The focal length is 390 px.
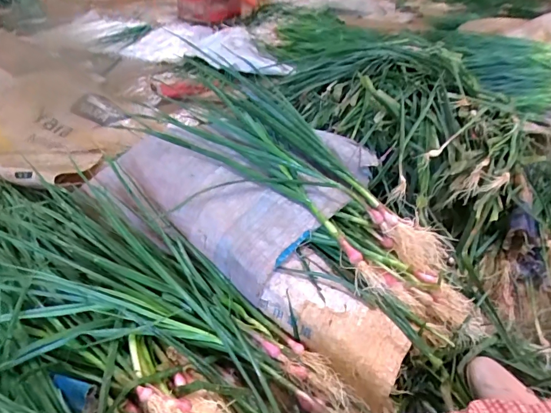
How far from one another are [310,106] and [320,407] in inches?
22.40

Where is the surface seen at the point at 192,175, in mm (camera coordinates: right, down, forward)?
(-133, -50, 620)

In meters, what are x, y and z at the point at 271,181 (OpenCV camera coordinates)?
(-0.007, -0.039, 0.600)

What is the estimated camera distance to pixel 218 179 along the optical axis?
60.7 centimetres

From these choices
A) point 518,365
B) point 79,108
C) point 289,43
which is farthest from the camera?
point 289,43

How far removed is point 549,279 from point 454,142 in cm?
29.6

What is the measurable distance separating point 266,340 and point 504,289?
0.468m

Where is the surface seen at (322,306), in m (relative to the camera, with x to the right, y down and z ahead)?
(0.060, 0.129, 0.497)

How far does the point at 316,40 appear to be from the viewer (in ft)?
5.491

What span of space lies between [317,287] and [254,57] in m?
1.266

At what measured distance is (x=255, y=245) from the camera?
54.1 centimetres

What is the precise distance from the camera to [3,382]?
1.353 ft

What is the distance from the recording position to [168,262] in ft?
1.803

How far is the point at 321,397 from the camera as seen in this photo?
0.461 meters

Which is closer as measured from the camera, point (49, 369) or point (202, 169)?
point (49, 369)

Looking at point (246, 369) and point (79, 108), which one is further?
point (79, 108)

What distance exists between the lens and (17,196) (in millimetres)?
700

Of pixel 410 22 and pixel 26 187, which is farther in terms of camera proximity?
pixel 410 22

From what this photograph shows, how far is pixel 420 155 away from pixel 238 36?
1.162m

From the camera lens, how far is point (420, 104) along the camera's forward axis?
75.5 cm

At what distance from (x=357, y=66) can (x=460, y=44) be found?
74.2 centimetres

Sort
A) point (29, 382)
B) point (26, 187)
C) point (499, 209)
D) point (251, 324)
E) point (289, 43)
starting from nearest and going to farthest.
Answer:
point (29, 382), point (251, 324), point (499, 209), point (26, 187), point (289, 43)

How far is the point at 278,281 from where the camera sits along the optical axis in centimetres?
51.9
